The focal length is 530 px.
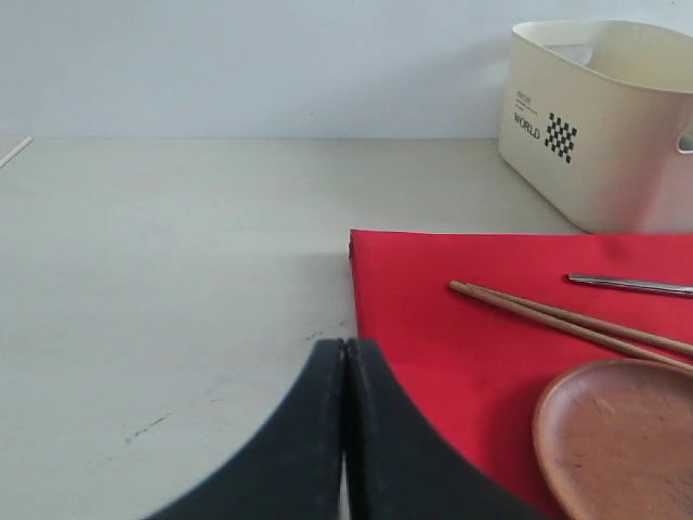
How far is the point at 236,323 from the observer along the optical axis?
0.38 m

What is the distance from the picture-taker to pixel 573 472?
27.8 cm

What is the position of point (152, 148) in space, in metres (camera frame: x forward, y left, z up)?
(0.631, 0.227, 0.102)

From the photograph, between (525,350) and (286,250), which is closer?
(525,350)

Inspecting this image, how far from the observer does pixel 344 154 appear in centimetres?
62.4

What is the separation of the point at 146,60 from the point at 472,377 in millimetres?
481

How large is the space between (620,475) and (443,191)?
0.32 m

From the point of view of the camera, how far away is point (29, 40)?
1.874 ft

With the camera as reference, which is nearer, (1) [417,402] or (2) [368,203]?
(1) [417,402]

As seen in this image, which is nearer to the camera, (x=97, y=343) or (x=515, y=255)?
(x=97, y=343)

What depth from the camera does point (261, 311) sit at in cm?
39.5

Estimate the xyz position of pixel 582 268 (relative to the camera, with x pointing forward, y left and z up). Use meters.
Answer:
(0.426, -0.189, -0.026)

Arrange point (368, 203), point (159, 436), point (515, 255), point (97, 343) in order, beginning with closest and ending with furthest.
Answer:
point (159, 436)
point (97, 343)
point (515, 255)
point (368, 203)

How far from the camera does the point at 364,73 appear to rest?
0.61m

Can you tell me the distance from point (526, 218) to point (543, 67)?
0.458 feet

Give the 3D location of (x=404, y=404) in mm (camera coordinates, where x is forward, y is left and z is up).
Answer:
(88, -10, -28)

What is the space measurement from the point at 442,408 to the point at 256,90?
0.43 m

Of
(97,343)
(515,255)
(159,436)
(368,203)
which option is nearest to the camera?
(159,436)

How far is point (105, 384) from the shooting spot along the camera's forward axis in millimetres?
337

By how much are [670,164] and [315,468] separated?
453 millimetres

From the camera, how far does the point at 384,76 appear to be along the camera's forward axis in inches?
24.08

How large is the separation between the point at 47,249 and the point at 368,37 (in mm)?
383

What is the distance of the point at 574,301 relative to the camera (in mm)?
396
